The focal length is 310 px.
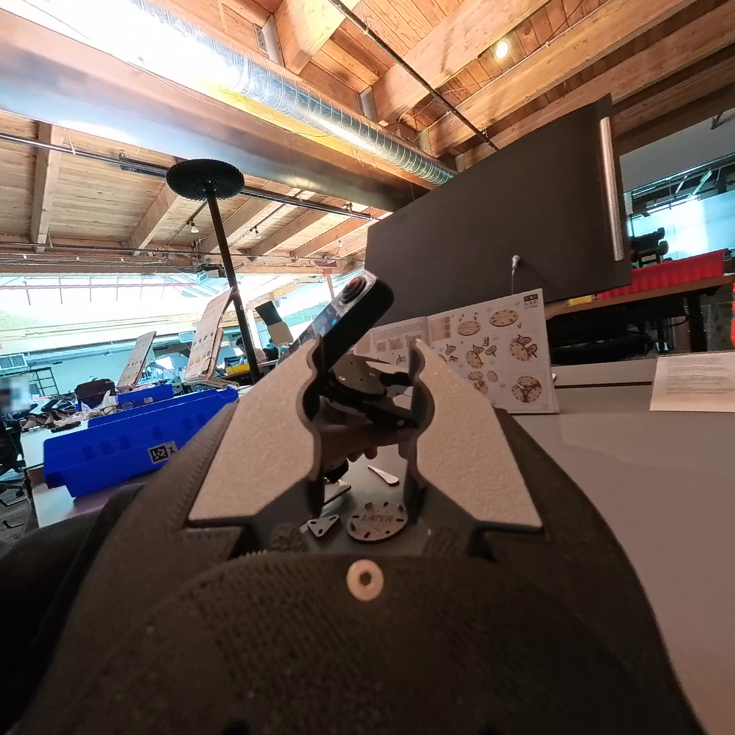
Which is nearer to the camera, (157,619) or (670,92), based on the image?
(157,619)

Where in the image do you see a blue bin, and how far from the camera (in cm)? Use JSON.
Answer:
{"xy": [119, 441], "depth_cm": 50.2}

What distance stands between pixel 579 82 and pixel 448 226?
211.92 inches

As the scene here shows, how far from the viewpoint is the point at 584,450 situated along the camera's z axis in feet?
0.966

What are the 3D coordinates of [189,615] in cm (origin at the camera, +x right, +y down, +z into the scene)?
(-2.6, 3.7, 4.6)

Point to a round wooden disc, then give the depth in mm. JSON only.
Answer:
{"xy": [376, 521], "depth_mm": 253}

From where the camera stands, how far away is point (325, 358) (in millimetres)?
228

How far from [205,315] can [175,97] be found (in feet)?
6.146

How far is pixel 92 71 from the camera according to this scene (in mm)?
1880

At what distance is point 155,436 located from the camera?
52.6 centimetres

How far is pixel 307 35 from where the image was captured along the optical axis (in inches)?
90.88

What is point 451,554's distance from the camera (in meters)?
0.057

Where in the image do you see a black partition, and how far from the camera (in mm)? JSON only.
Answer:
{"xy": [497, 218], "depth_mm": 500}

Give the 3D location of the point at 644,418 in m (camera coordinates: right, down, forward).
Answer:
(0.299, 0.055, 0.333)

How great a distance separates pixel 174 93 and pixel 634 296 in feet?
10.367

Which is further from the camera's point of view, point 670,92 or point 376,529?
point 670,92

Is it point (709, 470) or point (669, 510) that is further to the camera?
point (709, 470)

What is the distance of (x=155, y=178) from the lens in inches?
154.57

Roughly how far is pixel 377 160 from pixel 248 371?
10.281ft

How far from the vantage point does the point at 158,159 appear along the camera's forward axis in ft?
11.240
